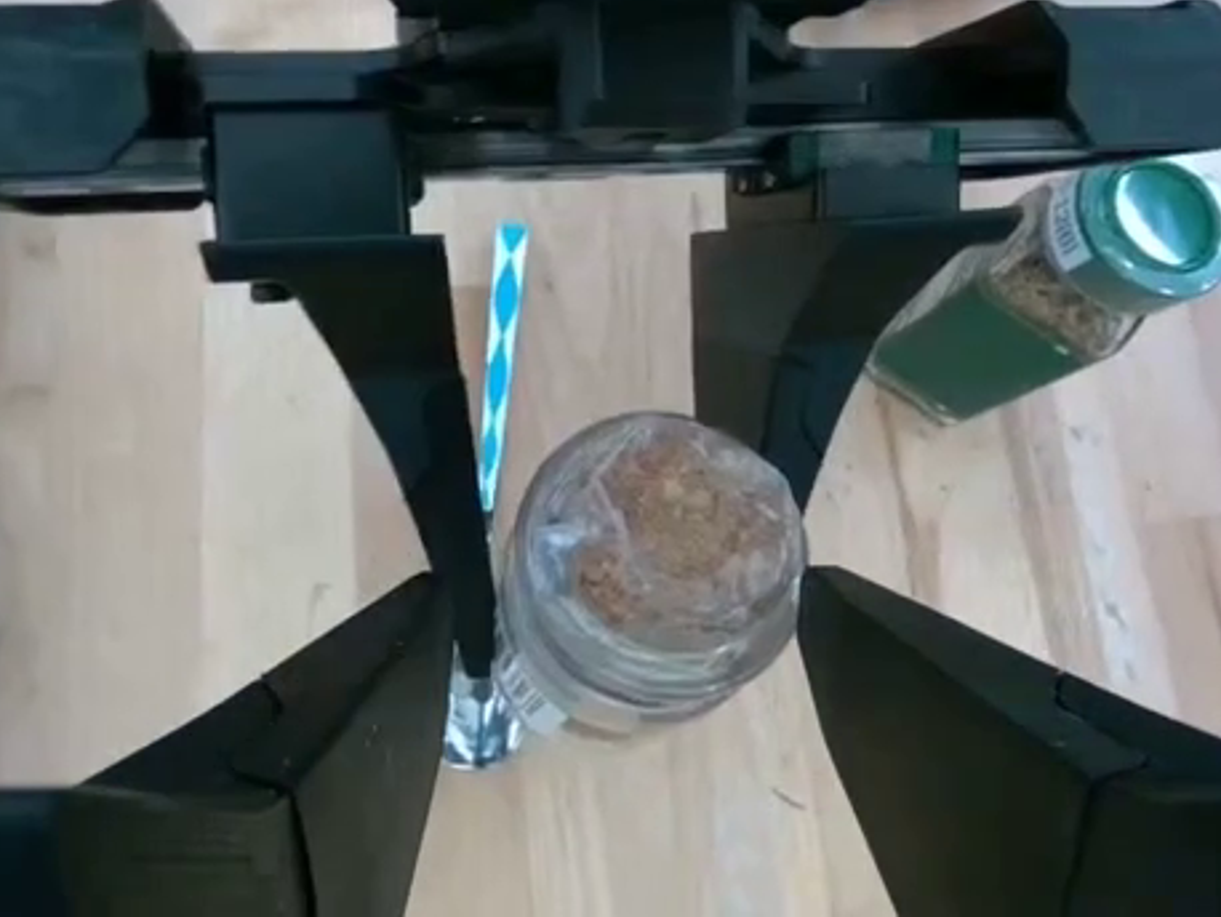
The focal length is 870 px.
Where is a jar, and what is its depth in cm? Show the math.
Location: (1033, 305)
Edges: (896, 391), (1208, 182)
Span in the image = sqrt((1208 - 896)**2 + (391 - 182)**2) = 376 px
True span ~ 10.6 cm
Depth = focal length * true span / span in the image = 870 * 10.6 / 376 = 24.5 cm
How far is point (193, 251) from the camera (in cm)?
28.8
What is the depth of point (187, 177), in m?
0.107
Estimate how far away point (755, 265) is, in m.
0.139
